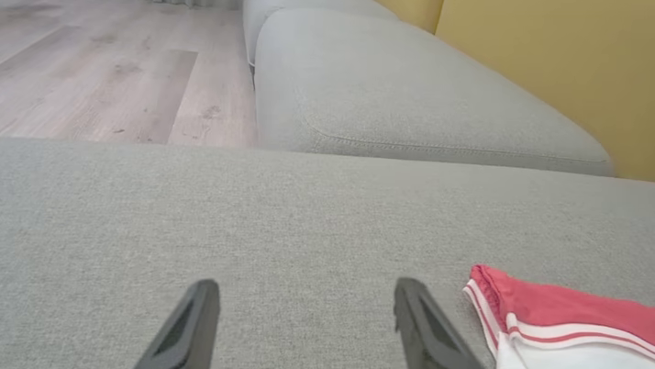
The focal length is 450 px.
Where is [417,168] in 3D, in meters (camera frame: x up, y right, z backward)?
(0.016, 0.095, -0.488)

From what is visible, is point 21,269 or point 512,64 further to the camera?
point 512,64

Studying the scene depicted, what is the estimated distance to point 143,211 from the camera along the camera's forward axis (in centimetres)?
32.9

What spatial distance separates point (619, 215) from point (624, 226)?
2.7 cm

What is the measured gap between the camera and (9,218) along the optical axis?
0.303m

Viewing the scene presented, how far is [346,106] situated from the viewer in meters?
0.724

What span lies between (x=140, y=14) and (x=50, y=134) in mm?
1941

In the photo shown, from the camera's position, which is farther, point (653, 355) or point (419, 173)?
point (419, 173)

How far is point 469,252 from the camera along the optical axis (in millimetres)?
339

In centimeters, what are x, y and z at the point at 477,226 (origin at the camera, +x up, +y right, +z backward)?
(-3.5, 12.4, -37.7)

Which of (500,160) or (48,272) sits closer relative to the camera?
(48,272)

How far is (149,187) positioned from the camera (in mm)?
365

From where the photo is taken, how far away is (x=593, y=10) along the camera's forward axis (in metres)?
0.953

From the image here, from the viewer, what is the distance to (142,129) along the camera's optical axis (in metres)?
1.401

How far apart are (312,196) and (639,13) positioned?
0.779 metres

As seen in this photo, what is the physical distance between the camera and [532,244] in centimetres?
36.3

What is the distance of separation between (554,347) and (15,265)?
0.325 metres
